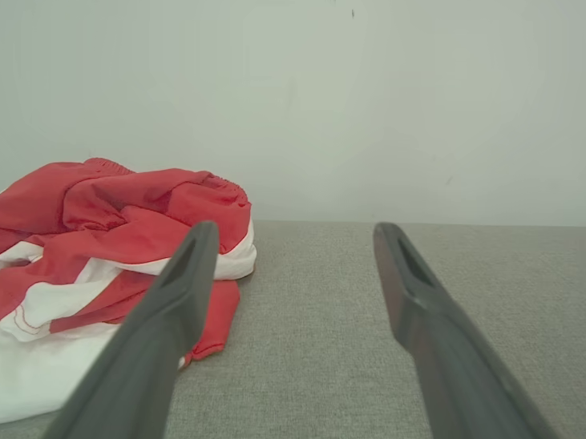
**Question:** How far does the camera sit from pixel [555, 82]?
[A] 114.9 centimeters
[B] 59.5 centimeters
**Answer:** [B] 59.5 centimeters

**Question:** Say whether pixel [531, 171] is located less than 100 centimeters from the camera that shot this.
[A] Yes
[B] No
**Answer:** [A] Yes

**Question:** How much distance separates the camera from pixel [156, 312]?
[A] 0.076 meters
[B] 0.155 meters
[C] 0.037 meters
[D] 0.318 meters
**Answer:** [A] 0.076 meters

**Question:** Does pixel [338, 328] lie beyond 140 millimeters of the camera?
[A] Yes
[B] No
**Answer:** [A] Yes

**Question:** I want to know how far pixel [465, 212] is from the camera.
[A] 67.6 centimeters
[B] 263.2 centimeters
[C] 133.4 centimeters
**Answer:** [A] 67.6 centimeters

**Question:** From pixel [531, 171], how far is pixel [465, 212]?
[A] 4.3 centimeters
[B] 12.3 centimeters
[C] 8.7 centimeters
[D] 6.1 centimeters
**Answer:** [B] 12.3 centimeters

